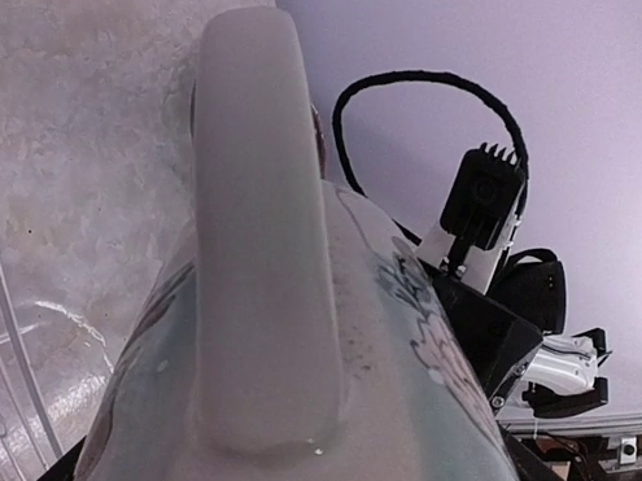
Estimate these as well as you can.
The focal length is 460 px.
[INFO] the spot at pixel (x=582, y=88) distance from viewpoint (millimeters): 624
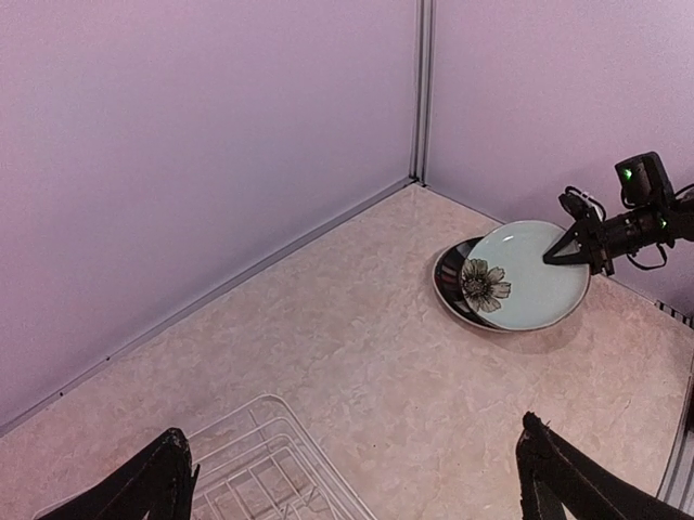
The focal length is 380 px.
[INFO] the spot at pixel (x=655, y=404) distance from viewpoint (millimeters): 408
